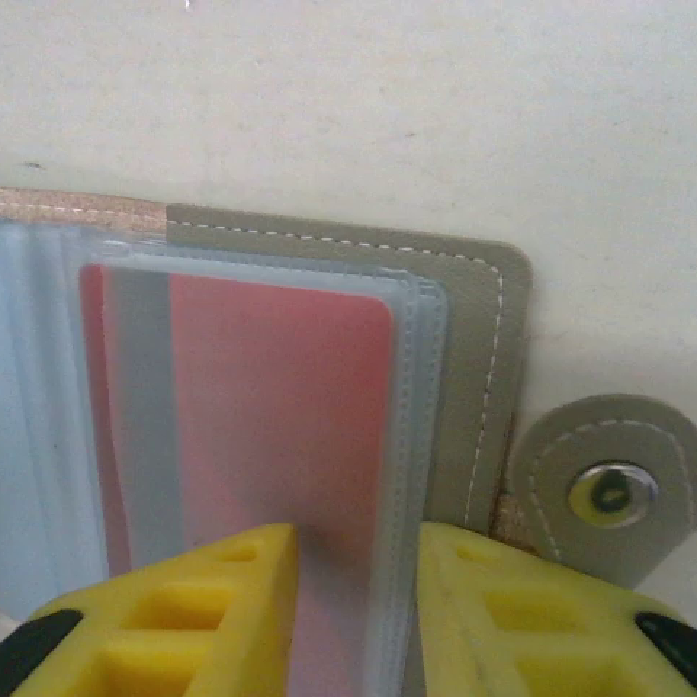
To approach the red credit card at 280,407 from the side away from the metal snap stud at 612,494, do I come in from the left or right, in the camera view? left
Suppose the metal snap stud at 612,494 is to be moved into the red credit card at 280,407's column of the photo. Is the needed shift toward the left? yes
